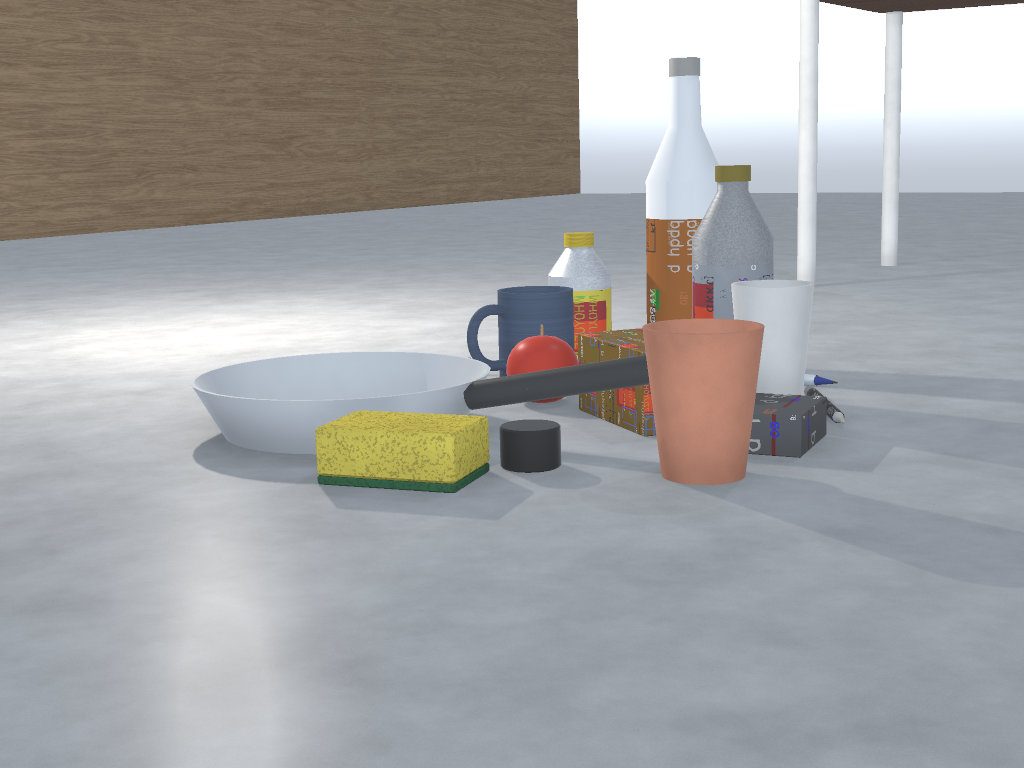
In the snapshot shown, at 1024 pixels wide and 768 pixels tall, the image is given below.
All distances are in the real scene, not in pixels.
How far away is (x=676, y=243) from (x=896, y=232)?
1.20m

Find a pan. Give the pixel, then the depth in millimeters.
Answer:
(377, 380), 1211 millimeters

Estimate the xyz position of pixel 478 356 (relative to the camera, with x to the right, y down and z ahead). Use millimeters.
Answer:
(-31, -25, 1263)

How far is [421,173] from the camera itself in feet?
17.47

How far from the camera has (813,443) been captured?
1002 mm

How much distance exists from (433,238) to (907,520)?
269.4 centimetres

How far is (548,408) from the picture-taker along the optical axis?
1.18 m

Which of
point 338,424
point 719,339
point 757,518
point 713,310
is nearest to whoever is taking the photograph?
point 757,518

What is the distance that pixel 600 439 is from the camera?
104.7cm

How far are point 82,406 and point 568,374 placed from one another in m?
0.49

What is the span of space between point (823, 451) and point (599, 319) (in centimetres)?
41.0

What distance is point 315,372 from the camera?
47.62 inches

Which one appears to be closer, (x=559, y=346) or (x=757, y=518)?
(x=757, y=518)

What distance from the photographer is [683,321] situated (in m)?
0.94

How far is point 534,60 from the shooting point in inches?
233.09

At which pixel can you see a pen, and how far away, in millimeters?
[831,409], 1093 millimeters

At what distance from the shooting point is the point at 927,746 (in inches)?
19.94

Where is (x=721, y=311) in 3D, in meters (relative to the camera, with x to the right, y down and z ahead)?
(0.175, -0.060, 1.143)

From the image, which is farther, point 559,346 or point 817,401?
point 559,346
